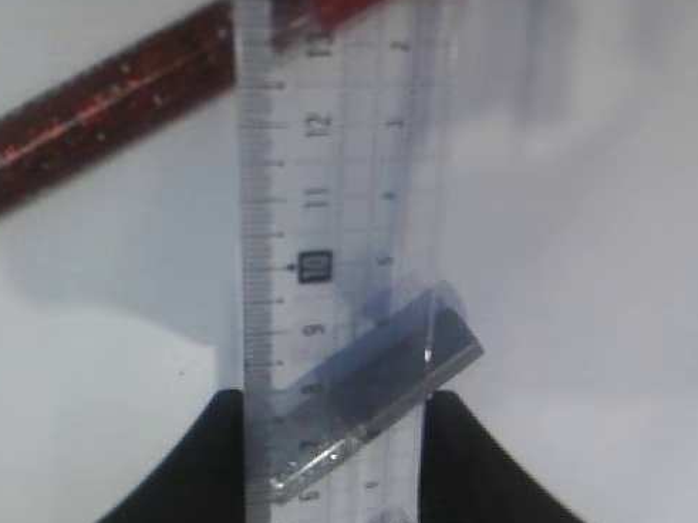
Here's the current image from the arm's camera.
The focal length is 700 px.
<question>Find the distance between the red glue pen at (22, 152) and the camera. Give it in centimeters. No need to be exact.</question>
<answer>12 centimetres.</answer>
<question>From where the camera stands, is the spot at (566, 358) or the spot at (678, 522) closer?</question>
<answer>The spot at (566, 358).</answer>
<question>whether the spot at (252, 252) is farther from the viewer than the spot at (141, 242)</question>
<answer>No.</answer>
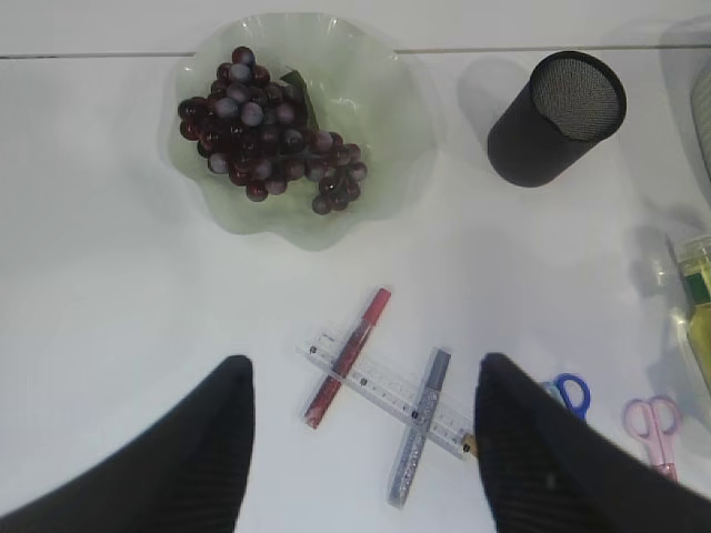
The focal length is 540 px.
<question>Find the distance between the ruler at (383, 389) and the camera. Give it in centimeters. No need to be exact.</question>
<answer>47 centimetres.</answer>
